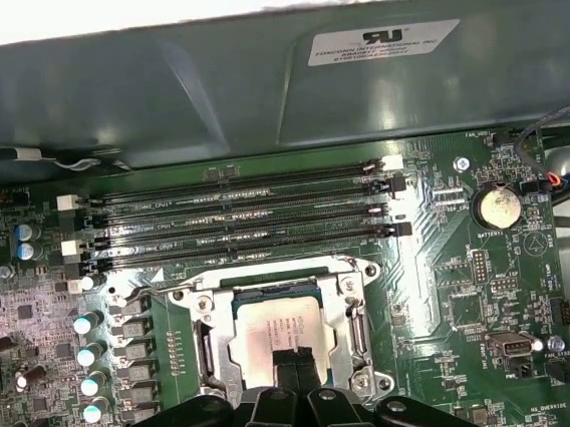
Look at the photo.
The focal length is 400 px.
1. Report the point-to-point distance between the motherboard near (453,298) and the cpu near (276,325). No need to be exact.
Close to 89 millimetres.
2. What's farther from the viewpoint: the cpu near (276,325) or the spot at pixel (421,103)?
My answer is the cpu near (276,325).
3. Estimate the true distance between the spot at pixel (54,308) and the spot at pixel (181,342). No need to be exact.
My estimate is 64 millimetres.
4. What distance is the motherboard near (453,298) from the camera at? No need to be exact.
The camera is 200 millimetres from the motherboard near (453,298).
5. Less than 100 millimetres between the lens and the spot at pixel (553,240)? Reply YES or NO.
NO.
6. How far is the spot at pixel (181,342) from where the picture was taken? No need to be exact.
191 millimetres from the camera.
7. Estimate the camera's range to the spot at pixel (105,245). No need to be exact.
The spot at pixel (105,245) sits about 187 millimetres away.
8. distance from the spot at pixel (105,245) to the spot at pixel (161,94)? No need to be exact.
Best guess: 111 millimetres.
